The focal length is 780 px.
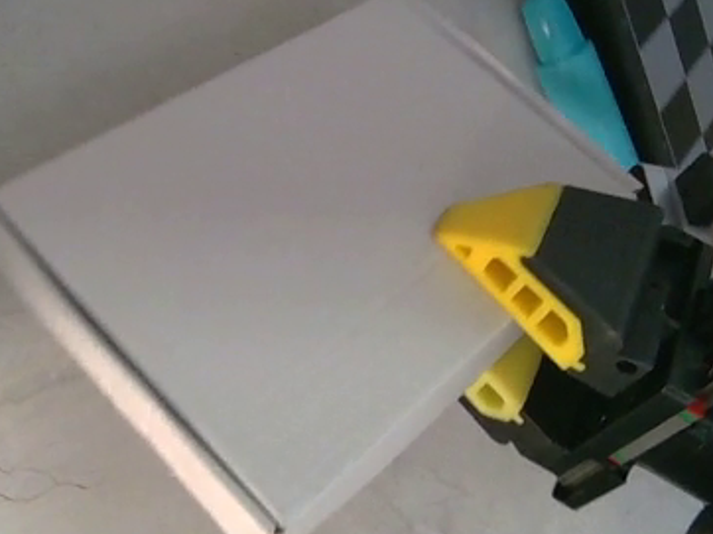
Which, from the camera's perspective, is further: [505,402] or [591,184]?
[591,184]

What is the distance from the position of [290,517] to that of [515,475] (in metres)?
0.28

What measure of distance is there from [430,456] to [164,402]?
227 mm

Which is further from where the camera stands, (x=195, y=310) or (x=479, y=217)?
(x=479, y=217)

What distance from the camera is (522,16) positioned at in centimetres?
44.4

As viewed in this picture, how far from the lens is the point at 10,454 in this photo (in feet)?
0.81

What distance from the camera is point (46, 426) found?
0.841 feet

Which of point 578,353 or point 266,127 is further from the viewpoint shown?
point 266,127

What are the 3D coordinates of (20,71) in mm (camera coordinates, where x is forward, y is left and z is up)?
(252, 113, 66)

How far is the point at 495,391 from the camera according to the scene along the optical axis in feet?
0.92

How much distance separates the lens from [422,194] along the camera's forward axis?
27.2cm

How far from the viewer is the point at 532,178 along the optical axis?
0.30 metres

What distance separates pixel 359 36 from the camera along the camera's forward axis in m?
0.31

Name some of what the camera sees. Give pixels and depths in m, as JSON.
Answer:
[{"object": "paper box", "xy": [274, 286], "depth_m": 0.230}]

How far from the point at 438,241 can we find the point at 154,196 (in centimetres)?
9.4

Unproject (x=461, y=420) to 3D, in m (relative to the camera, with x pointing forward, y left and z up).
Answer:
(0.416, -0.055, -0.082)

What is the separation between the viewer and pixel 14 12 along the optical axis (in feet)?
0.82

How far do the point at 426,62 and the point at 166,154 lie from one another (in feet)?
0.39
